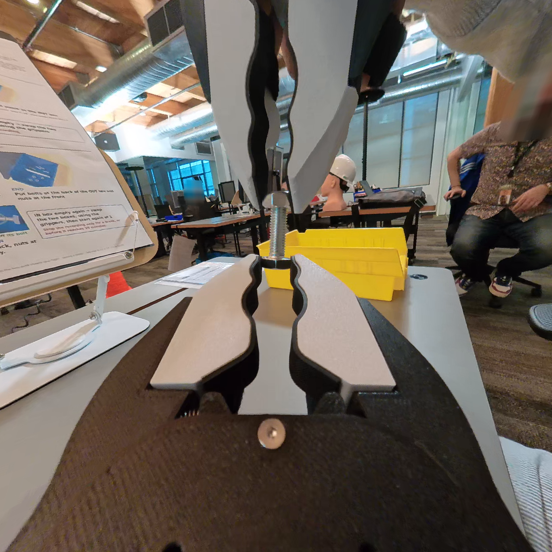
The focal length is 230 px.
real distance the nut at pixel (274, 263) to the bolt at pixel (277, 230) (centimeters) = 2
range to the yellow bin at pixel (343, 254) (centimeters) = 42
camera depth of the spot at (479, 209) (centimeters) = 163
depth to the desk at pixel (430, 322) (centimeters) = 35
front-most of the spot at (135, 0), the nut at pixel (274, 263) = nut at pixel (274, 263)
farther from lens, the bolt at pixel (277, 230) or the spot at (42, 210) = spot at (42, 210)
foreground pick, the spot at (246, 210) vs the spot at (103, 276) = spot at (103, 276)
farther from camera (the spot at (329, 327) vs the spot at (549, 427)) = spot at (549, 427)
